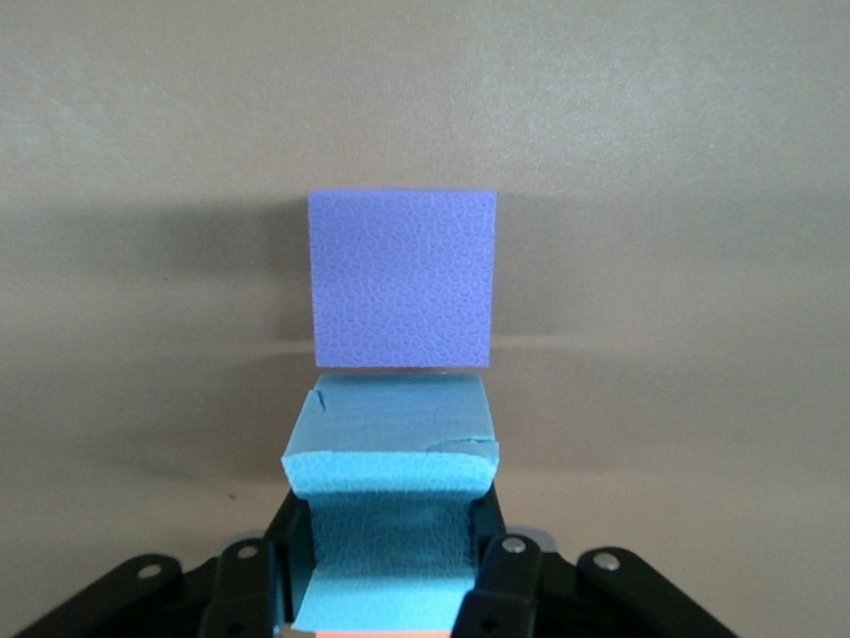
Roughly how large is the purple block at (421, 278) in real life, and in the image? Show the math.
Physical span ≈ 5.8 cm
Edge pixels: (312, 278), (492, 278)
Apparent span = 492 − 312 = 180 px
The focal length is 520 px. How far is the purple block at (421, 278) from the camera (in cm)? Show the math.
Depth = focal length × physical span ÷ apparent span = 520 × 5.8 ÷ 180 = 16.8 cm
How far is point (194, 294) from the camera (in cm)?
22.9
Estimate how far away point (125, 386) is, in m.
0.24
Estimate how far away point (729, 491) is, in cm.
26.1
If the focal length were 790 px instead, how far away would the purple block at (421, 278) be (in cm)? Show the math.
Depth = focal length × physical span ÷ apparent span = 790 × 5.8 ÷ 180 = 25.5 cm
